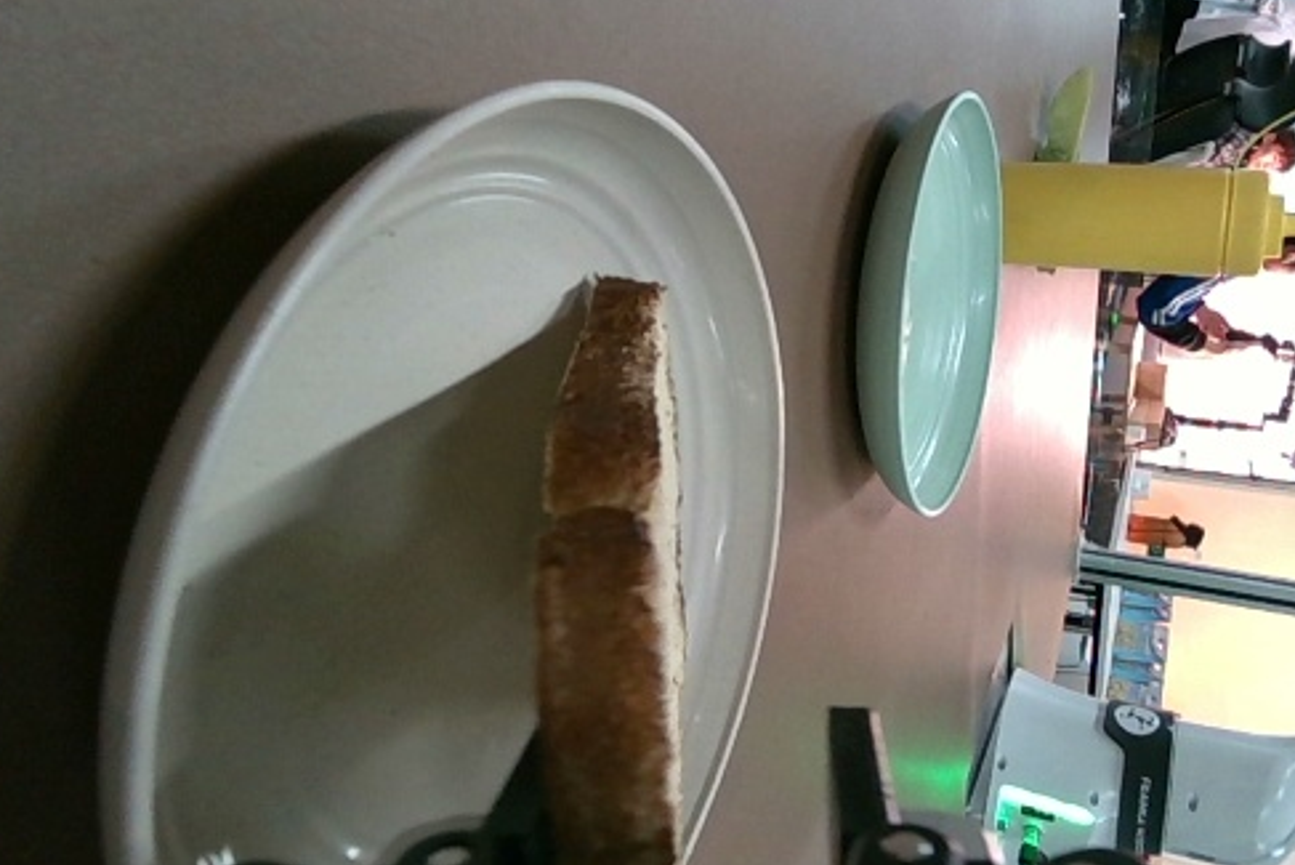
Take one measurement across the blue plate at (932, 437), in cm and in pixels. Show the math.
Actual span ~ 17.8 cm
Opposite edges: (910, 505), (947, 99)
Apparent span = sqrt((947 - 910)**2 + (505 - 99)**2) = 408 px
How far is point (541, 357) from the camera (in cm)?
22.3
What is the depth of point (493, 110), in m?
0.178
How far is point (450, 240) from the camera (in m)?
0.190
